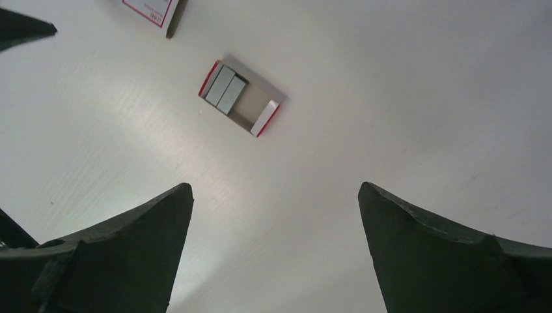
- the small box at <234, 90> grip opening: 4.5 centimetres
